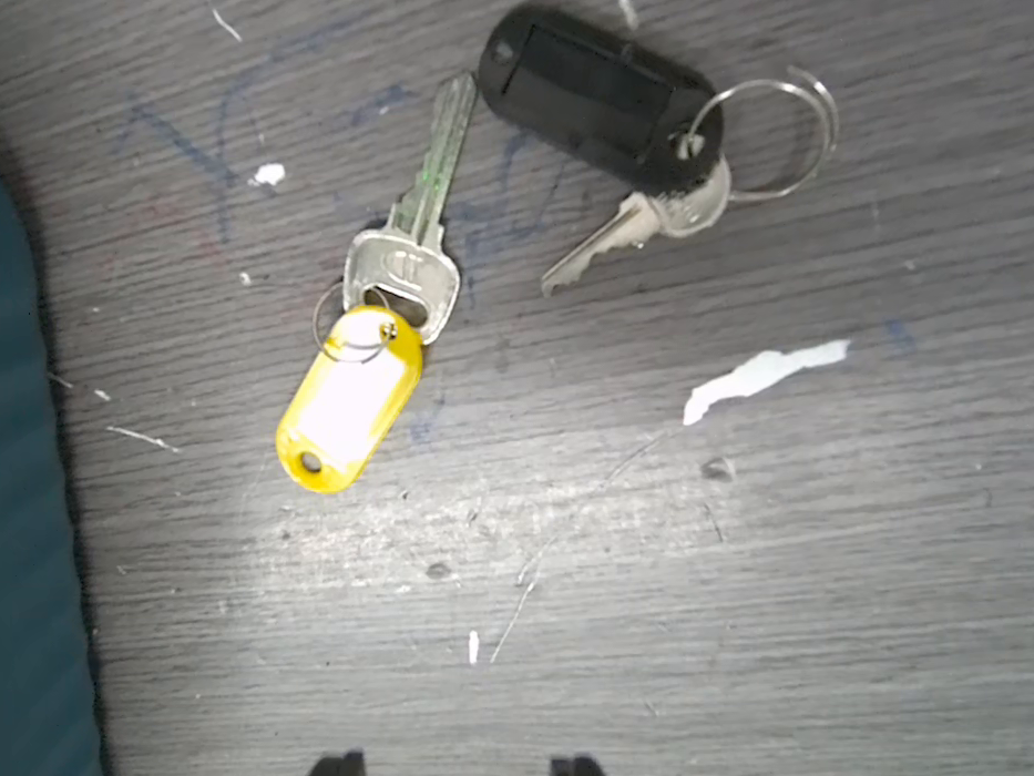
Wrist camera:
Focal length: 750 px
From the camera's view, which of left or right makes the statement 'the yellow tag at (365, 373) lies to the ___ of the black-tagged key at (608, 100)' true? left
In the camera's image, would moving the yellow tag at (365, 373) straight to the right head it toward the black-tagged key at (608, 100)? yes
